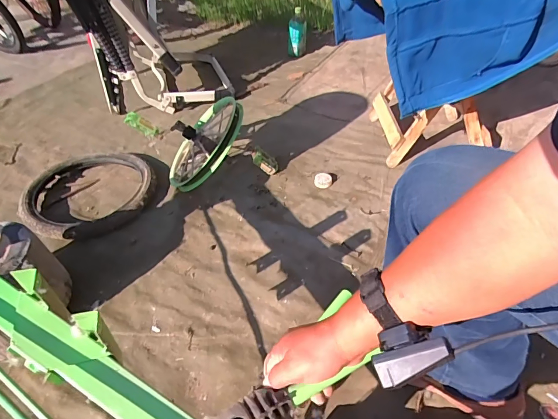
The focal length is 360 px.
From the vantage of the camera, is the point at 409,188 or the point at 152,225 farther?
the point at 152,225

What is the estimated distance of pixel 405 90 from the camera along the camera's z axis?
82.5 cm

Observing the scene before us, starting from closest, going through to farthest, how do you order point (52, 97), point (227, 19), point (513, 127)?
point (513, 127), point (52, 97), point (227, 19)

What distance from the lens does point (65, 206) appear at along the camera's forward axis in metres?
1.056

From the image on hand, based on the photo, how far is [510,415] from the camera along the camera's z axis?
0.612 metres

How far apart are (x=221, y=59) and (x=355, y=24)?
2.645 ft

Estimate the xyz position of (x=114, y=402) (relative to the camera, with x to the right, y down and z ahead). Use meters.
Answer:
(-0.190, 0.223, 0.420)

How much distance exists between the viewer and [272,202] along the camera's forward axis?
41.11 inches

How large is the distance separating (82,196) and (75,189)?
0.036 meters

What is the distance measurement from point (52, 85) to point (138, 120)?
2.989 feet

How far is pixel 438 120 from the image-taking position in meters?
1.290

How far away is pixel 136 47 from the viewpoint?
1.622m

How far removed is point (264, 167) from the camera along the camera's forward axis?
44.55 inches

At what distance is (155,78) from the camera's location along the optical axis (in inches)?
65.22

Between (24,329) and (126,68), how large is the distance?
1062mm

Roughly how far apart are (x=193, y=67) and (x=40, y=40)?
1.036 m

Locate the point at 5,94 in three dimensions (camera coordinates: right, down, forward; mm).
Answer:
(-1186, -499, 1575)

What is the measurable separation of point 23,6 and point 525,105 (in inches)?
109.51

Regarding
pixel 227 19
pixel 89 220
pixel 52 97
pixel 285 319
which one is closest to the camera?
pixel 285 319

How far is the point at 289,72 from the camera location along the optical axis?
1.607 meters

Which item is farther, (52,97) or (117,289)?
(52,97)

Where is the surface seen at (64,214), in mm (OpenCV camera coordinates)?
(-600, 14, 1016)

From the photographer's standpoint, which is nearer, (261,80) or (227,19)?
(261,80)
